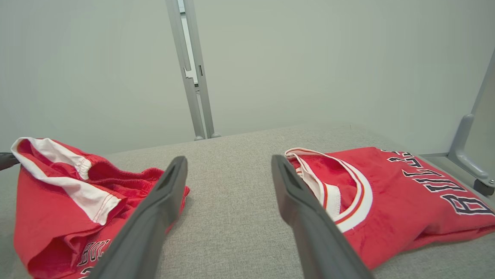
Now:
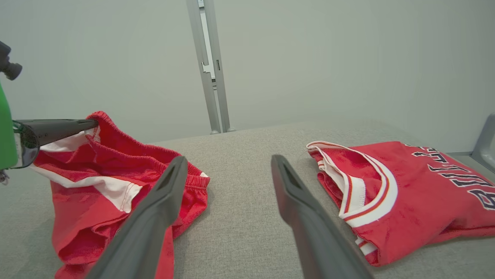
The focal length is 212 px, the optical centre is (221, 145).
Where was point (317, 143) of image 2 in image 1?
[295, 150]
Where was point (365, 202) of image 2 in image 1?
[340, 210]
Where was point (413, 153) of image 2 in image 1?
[388, 159]
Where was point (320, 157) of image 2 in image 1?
[298, 165]
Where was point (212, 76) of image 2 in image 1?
[195, 81]
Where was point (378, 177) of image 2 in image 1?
[354, 184]
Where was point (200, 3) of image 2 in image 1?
[181, 8]
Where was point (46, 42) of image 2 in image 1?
[21, 47]
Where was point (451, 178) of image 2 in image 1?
[425, 183]
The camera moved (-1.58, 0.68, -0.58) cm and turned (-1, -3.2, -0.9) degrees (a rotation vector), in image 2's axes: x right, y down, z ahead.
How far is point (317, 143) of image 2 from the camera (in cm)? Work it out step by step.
Match in image 1: (295, 150)
Lens distortion: small
Without the rotation = (295, 150) rotated by (1, 3.2, 0.9) degrees = (308, 148)
Disparity in x = 308 - 317 = -9 px, too small to triangulate
Depth ~ 33.4 cm
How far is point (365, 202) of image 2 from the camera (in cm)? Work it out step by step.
Match in image 1: (340, 210)
Lens distortion: small
Without the rotation = (340, 210) rotated by (1, 3.2, 0.9) degrees = (354, 210)
Disparity in x = 354 - 365 = -11 px
Pixels from centre = 354 - 221 = 133 px
Depth = (focal length * move right - pixels from centre * move ahead) / disparity = (212 * (-1.58) - 133 * (-0.58)) / (-11) = (-334.96 - (-77.14)) / (-11) = -257.82 / (-11) = 23.4 cm
